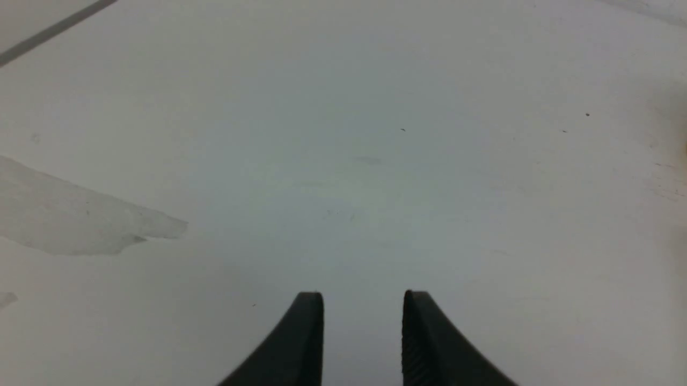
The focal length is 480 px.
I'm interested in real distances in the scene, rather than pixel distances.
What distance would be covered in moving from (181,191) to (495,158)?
0.220 meters

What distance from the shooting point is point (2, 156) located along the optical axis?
0.271m

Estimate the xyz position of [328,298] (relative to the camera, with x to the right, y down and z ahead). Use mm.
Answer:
(-9, 51, 246)

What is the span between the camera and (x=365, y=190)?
308mm

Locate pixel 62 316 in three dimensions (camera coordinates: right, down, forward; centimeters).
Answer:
(-12.5, 5.2, 21.4)

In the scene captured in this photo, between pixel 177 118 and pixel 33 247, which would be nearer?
pixel 33 247

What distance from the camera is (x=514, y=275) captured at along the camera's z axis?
0.921 feet

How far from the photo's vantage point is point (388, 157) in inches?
13.20

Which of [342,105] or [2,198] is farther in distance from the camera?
[342,105]

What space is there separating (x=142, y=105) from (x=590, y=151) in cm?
33.8

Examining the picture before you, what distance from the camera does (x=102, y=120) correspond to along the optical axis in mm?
307

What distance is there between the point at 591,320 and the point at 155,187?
0.254 metres

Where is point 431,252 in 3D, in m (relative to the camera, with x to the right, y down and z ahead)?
(0.049, 0.031, 0.282)

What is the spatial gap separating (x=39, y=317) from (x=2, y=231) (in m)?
0.056

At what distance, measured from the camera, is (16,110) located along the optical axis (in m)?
0.299

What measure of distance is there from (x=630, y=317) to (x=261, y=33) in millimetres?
349

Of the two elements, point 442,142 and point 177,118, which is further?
point 442,142

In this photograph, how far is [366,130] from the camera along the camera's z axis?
354mm

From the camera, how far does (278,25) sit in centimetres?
43.9

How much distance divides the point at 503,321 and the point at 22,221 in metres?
0.251

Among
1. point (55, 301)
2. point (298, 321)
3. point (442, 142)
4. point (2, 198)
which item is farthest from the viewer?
point (442, 142)

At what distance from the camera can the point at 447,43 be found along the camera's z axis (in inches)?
18.84

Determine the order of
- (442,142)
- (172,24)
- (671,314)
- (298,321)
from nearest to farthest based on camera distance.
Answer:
(298,321)
(671,314)
(442,142)
(172,24)
